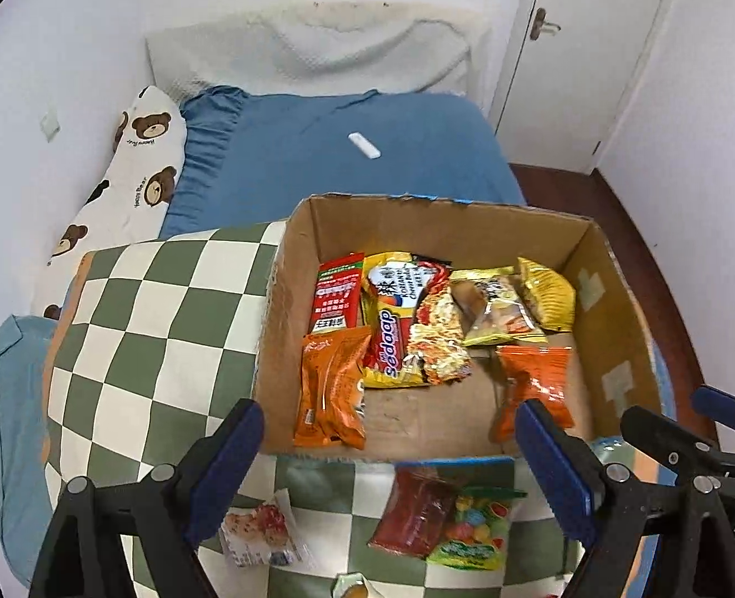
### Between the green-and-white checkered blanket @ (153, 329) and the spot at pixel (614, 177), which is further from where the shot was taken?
spot at pixel (614, 177)

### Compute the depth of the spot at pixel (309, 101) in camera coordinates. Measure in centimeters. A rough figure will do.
123

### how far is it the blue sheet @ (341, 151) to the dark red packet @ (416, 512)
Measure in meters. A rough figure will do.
1.07

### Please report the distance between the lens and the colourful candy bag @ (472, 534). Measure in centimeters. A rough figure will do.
24

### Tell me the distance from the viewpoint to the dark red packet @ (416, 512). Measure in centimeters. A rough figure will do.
27

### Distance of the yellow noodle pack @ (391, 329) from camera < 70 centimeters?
yes

